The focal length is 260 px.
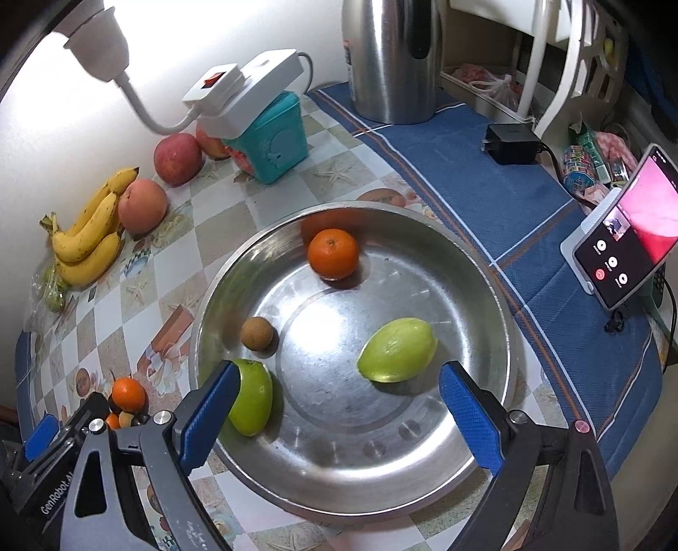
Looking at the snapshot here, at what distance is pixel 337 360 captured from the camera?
0.627 ft

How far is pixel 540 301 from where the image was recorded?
182 millimetres

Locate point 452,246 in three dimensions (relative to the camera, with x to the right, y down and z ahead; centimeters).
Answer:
(8.6, -3.4, 17.8)

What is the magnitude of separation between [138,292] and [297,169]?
0.236 meters

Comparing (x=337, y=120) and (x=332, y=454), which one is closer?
(x=332, y=454)

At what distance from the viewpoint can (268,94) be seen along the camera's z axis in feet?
0.590

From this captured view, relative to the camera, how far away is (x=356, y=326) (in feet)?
0.652

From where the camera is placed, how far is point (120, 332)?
0.224 meters

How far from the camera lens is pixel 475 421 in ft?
0.242

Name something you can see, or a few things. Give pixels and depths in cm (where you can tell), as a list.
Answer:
- steel kettle [392, 59]
- teal box [278, 138]: 22.5 cm
- stand [571, 253]
- steel bowl [439, 446]: 15.1 cm

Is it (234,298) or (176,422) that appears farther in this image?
(234,298)

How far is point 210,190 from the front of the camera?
28.2 centimetres

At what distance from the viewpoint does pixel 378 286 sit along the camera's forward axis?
20.8 cm

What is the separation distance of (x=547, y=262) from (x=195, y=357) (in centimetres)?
32.4

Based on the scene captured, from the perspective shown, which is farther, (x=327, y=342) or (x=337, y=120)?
(x=337, y=120)

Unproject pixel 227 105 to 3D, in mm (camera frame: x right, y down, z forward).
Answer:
(-90, -153, 158)

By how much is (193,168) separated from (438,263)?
0.330m

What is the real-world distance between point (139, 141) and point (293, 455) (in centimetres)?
46.5
